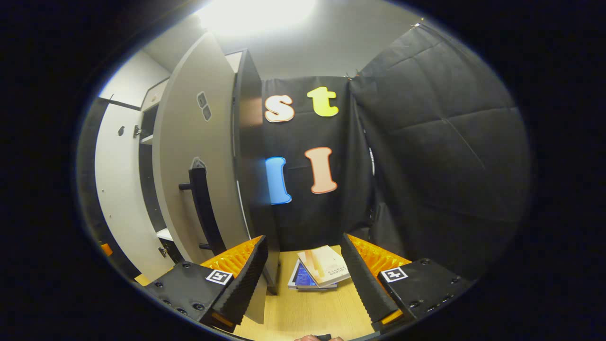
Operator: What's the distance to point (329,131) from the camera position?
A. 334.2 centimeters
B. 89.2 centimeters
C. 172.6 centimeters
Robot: B. 89.2 centimeters
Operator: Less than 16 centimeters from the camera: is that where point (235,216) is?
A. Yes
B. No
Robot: B. No
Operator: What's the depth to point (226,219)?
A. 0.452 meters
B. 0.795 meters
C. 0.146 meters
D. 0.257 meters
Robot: D. 0.257 meters
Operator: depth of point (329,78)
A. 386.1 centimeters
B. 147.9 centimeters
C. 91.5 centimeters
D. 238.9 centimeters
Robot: C. 91.5 centimeters
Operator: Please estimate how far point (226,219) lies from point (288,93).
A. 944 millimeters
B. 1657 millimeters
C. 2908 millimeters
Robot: A. 944 millimeters
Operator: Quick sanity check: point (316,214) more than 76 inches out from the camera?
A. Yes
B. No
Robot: B. No
